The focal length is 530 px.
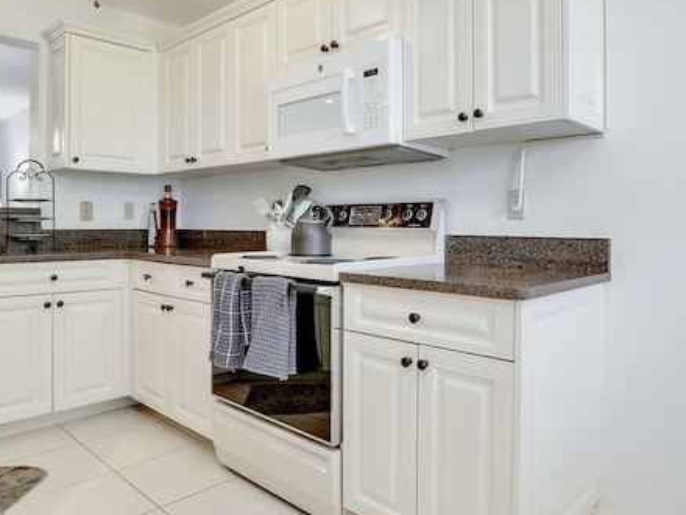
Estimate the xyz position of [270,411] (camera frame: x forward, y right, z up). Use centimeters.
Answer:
(198, -26, -56)

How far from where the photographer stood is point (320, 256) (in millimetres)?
2265

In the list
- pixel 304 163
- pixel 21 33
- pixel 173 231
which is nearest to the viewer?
pixel 304 163

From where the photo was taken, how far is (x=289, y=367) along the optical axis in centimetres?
181

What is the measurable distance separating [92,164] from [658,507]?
118 inches

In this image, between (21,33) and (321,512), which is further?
(21,33)

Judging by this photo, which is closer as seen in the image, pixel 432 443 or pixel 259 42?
pixel 432 443

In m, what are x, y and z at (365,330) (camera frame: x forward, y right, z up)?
(1.68, 0.07, -0.23)

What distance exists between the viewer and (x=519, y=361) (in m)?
1.33

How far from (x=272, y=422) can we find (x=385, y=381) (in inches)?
22.6

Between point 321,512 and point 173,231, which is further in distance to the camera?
point 173,231

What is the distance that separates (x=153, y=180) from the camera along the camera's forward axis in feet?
11.6

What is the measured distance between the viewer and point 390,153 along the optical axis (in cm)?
209

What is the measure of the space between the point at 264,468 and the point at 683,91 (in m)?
1.93

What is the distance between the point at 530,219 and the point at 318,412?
102 cm

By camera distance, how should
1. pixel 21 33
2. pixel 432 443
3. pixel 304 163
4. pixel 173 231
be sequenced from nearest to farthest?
1. pixel 432 443
2. pixel 304 163
3. pixel 21 33
4. pixel 173 231

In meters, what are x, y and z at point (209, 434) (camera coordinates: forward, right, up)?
(2.36, -0.57, -0.76)

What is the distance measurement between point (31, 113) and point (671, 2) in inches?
130

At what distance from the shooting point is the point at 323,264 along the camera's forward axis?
71.1 inches

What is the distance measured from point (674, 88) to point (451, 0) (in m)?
0.77

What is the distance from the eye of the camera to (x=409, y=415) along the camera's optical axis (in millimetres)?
1572

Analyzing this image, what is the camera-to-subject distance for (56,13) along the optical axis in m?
3.03

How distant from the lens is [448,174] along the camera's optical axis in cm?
216
